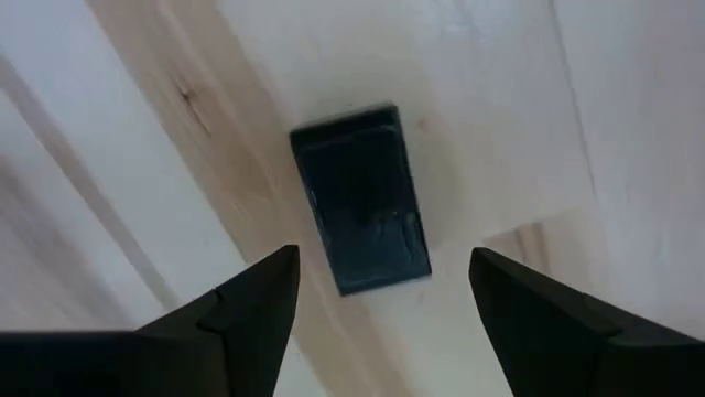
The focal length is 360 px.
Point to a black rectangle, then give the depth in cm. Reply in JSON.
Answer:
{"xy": [362, 199], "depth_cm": 11.6}

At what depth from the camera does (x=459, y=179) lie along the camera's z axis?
129mm

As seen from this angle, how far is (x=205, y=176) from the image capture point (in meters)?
0.13

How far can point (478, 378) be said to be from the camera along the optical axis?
0.16 m

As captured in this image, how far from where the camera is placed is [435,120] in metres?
0.12

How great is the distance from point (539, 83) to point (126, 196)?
0.502 feet

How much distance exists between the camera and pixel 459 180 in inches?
5.10

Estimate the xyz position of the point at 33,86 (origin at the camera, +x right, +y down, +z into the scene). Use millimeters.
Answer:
(-109, -39, 121)

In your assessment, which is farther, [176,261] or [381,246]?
[176,261]

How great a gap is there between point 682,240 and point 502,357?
0.343ft

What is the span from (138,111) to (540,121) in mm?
139

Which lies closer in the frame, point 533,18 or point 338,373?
point 533,18

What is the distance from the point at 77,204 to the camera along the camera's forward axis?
0.14m

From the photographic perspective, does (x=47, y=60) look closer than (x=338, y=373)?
Yes

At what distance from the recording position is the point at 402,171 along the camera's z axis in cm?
11.3

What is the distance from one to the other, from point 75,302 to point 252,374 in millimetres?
128

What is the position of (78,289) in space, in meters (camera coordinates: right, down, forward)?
(-0.116, 0.037, 0.149)

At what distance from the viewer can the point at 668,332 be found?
0.06 metres
